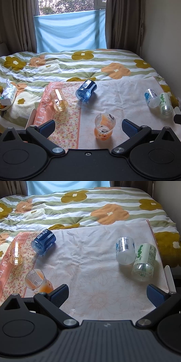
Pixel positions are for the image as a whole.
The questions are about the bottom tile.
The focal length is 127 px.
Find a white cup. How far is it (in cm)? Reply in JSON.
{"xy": [125, 250], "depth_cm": 36.7}
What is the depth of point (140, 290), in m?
0.344
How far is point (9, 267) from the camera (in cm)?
39.6
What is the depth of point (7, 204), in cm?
105.2
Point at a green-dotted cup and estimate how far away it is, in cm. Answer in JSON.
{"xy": [145, 260], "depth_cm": 33.8}
